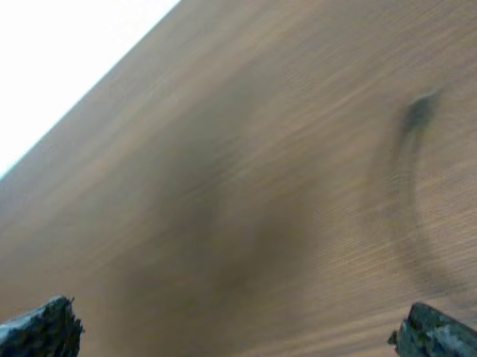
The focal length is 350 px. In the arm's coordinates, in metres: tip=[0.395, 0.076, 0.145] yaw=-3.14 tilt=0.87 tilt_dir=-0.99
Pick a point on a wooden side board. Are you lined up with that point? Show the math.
Wooden side board: at (187, 211)
Going straight down, the gripper lands at: (375, 299)
Error right in the picture ≈ -0.165 m
Error up in the picture ≈ 0.075 m
Picture right, in the arm's axes = (cos(yaw), sin(yaw)) = (cos(-3.14), sin(-3.14)) = (-1.000, -0.002)
Picture up, in the arm's axes = (-sin(yaw), cos(yaw)) = (0.002, -1.000)
Move = error right · picture right + error up · picture up = -0.165 · (-1.000, -0.002) + 0.075 · (0.002, -1.000) = (0.165, -0.075) m
Goal = tip + move = (0.395, 0.076) + (0.165, -0.075) = (0.560, 0.001) m
Distance to move = √(0.165² + (-0.075)²) = 0.181 m
Lined up (within 0.02 m)? 0.181 ≥ 0.02, so no
